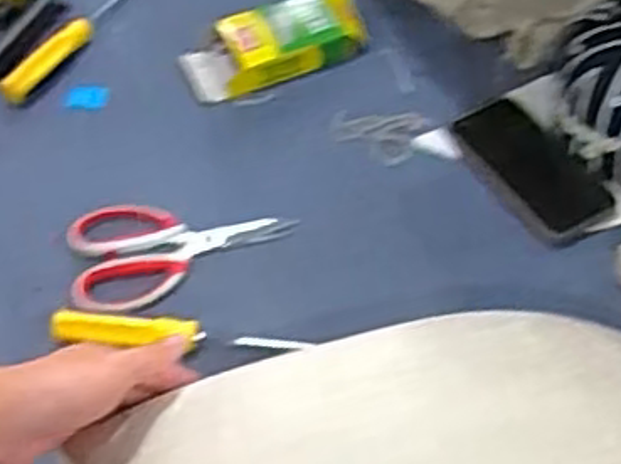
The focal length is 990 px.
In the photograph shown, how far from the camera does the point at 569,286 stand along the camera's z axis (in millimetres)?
815

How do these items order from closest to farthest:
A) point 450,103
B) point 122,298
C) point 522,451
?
1. point 522,451
2. point 122,298
3. point 450,103

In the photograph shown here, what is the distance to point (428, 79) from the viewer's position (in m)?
0.942

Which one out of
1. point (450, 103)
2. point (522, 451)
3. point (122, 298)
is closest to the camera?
point (522, 451)

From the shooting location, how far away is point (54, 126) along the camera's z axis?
95.7cm

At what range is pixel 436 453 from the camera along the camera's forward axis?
0.635m

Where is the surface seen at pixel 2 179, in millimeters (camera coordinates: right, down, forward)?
(-288, -50, 929)

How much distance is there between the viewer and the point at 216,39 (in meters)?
0.988

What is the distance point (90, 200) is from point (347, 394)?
1.185ft

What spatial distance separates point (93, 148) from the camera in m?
0.946

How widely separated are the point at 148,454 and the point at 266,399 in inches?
3.37

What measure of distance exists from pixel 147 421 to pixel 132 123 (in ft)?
1.208

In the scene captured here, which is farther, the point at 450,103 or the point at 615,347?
the point at 450,103

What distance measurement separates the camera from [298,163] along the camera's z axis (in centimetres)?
89.5

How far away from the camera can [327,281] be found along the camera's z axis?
836mm

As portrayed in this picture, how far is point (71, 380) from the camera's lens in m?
0.615

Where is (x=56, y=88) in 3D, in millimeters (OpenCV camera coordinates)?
(-249, -141, 970)

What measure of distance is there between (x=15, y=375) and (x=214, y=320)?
22.8 centimetres

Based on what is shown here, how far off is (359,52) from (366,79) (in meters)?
0.033

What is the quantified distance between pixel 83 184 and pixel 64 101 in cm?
9.5

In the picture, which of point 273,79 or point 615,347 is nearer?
point 615,347

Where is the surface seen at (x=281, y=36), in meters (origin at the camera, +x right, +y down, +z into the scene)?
(-0.028, -0.195, 0.974)

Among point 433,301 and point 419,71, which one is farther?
point 419,71
